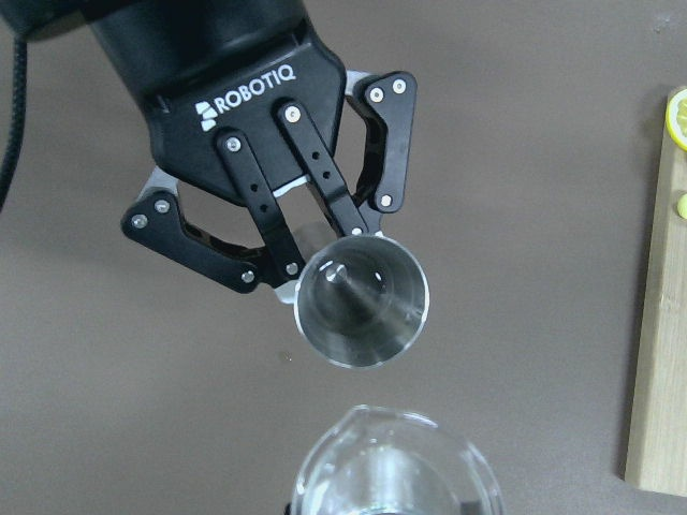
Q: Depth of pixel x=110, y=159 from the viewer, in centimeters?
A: Depth: 37.1 centimeters.
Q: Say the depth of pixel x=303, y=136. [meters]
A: It's roughly 0.192 meters from the lens.
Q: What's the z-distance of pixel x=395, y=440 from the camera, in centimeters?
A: About 37.2 centimeters.
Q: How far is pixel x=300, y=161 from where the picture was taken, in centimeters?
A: Estimated at 19.7 centimeters.
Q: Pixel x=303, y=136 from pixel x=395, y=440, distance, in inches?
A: Estimated: 10.4 inches.
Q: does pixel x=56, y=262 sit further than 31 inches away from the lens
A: No
